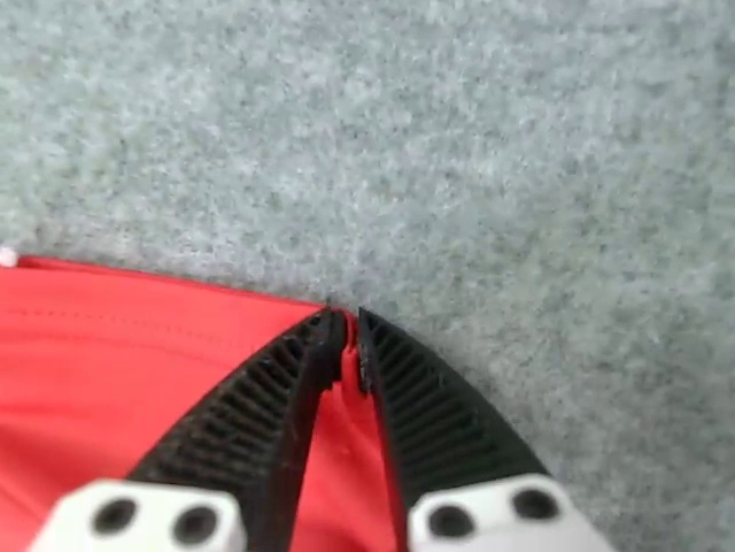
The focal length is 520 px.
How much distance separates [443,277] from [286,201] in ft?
0.133

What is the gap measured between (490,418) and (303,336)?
0.045 meters

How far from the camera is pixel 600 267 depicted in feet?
0.388

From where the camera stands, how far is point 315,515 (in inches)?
5.16

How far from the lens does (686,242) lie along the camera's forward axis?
0.116 m

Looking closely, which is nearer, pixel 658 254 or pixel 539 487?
pixel 539 487

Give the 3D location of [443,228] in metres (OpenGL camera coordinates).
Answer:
(0.019, 0.009, -0.119)

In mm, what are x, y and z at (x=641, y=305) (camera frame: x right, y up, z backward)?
(64, -8, -119)

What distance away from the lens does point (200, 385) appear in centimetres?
12.6

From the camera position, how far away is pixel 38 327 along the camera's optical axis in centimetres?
12.7

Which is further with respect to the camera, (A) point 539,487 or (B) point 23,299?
(B) point 23,299

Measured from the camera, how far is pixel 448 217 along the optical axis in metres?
0.118

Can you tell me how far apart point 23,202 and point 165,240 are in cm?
3.6

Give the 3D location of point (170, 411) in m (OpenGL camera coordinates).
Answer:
(-0.047, -0.035, -0.128)

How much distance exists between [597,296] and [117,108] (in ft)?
0.386

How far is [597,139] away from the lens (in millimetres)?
113

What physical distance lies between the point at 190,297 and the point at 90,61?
5.8 centimetres

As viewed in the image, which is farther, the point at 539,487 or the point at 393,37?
the point at 393,37

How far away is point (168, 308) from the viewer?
0.125 meters

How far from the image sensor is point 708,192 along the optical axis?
0.374 feet

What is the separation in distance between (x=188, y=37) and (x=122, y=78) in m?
0.018
